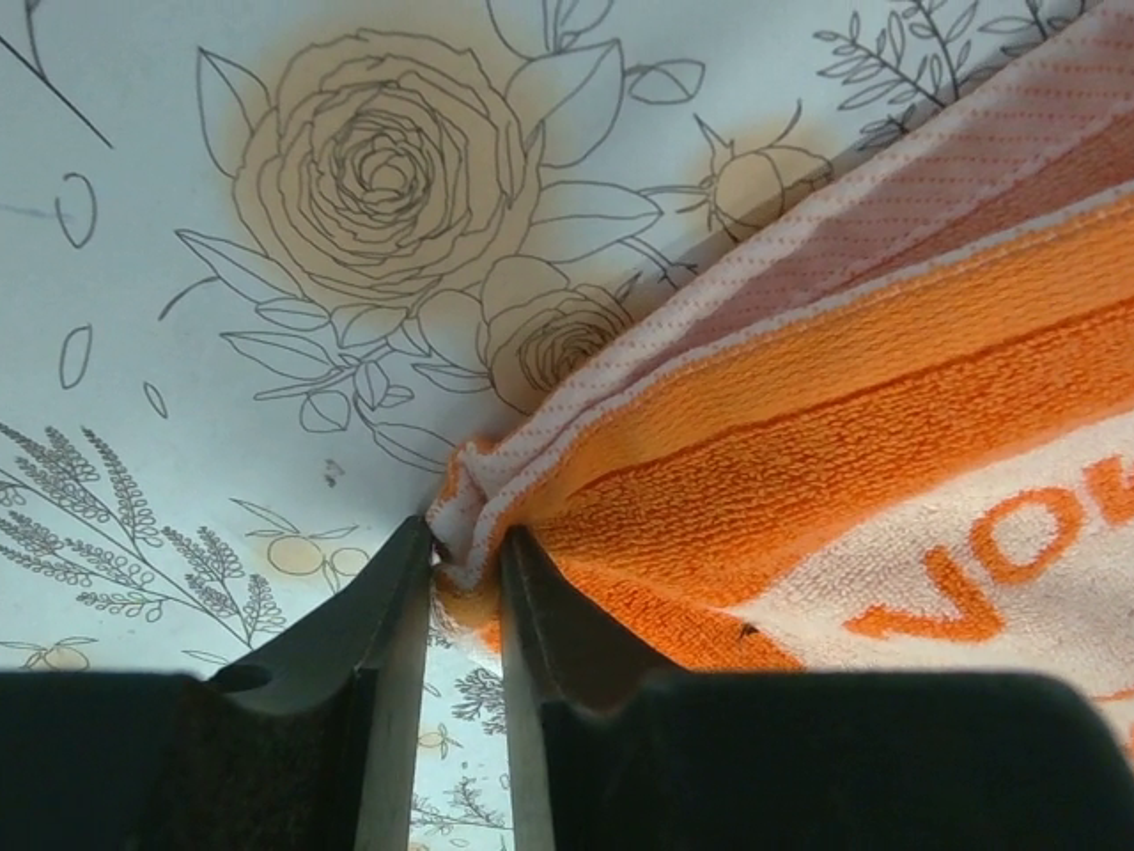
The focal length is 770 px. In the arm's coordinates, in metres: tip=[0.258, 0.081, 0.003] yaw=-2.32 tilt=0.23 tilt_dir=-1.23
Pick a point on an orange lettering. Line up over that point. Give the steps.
Orange lettering: at (1055, 500)
Going straight down, the gripper lands at: (463, 532)
Gap right in the picture ≈ 0.112 m
Gap up in the picture ≈ 0.009 m
Picture right, in the arm's axes = (cos(yaw), sin(yaw)) = (cos(-2.32), sin(-2.32)) = (-0.681, -0.732)
Picture up, in the arm's axes = (-sin(yaw), cos(yaw)) = (0.732, -0.681)
Move = gap right · picture right + gap up · picture up = 0.112 · (-0.681, -0.732) + 0.009 · (0.732, -0.681) = (-0.070, -0.088) m
New position = tip + move = (0.258, 0.081) + (-0.070, -0.088) = (0.188, -0.007) m
Length of the move = √((-0.070)² + (-0.088)²) = 0.112 m
Lined up to begin with (within 0.02 m)? 0.112 ≥ 0.02, so no
